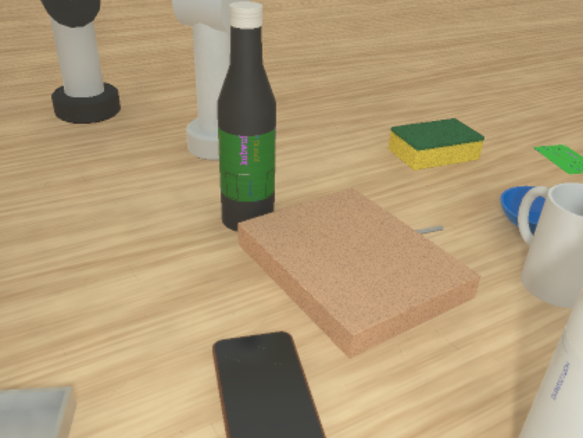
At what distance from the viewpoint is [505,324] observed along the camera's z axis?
506mm

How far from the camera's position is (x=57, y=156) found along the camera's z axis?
2.483ft

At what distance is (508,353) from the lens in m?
0.476

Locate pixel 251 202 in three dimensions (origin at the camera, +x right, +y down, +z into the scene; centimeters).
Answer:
(-4.2, -1.7, 59.6)

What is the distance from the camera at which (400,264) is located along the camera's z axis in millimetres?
530

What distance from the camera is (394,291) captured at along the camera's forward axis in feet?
1.628

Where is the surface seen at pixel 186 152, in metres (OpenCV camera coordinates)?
(-0.146, -0.092, 0.781)

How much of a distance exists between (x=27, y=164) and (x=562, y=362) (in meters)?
0.669

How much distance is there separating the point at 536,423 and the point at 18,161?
677 mm

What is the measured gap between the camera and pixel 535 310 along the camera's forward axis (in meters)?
0.524

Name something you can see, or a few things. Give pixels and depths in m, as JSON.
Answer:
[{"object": "card", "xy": [567, 159], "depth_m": 0.801}]

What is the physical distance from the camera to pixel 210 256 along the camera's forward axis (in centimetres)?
57.8

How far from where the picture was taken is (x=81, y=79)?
83.2 cm

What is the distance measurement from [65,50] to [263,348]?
0.577 meters
